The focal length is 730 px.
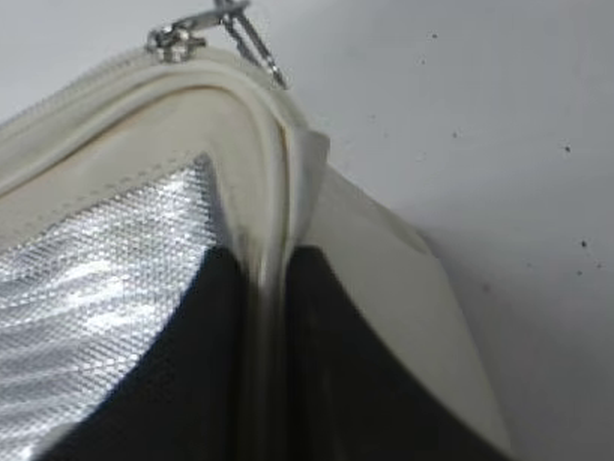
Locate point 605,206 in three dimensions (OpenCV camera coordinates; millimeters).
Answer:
(85, -7, 217)

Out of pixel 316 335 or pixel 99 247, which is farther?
pixel 99 247

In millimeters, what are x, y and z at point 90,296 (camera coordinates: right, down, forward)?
(-39, 12, 134)

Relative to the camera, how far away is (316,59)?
0.26 meters

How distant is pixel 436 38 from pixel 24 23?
0.635ft

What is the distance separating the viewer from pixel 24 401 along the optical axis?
13.6cm

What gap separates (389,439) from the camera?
73mm

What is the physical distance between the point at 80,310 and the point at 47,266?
12mm

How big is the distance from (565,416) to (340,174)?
0.10 metres

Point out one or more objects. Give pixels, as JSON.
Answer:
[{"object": "zipper", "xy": [177, 45]}]

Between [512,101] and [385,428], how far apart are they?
17.9cm

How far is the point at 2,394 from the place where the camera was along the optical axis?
13.8 cm

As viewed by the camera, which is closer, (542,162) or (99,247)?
(99,247)

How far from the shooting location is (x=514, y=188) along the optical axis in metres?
0.23

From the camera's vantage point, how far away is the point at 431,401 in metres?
0.08

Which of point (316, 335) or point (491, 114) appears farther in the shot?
point (491, 114)

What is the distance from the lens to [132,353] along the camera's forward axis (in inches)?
5.04

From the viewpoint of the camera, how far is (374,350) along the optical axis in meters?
0.09
